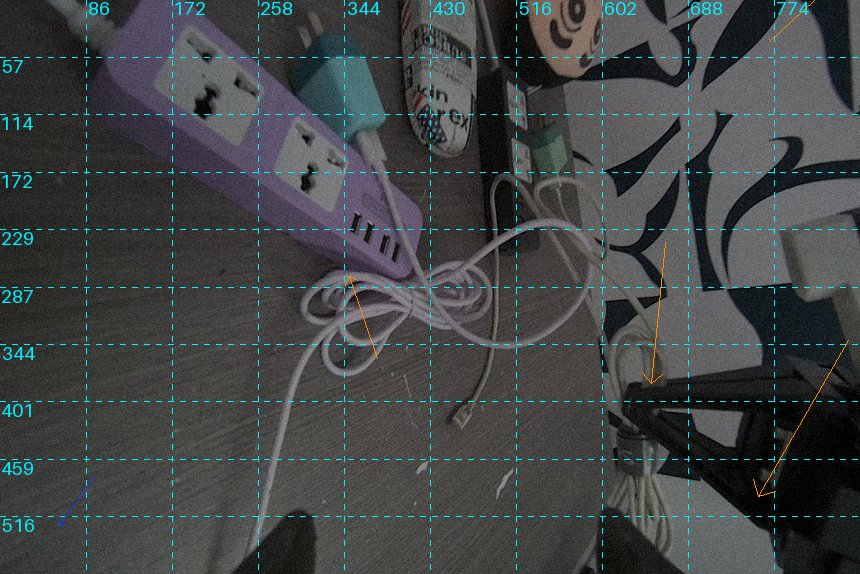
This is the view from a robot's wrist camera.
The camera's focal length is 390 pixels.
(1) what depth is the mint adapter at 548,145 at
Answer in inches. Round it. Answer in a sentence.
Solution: I'd say 17 in.
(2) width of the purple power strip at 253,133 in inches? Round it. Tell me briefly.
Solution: Best guess: 2 in.
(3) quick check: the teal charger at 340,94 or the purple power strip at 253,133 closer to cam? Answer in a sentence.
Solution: That would be the purple power strip.
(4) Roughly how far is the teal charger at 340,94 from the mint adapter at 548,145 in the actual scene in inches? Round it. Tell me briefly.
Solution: roughly 11 in
